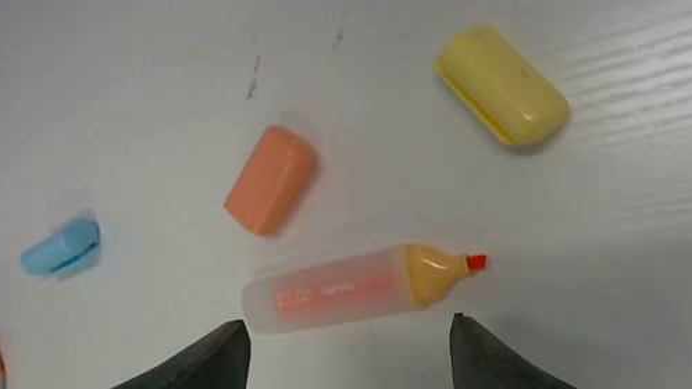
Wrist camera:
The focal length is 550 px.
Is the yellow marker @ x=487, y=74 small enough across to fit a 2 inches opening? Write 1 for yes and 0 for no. 1
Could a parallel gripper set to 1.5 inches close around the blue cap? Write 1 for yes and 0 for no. 1
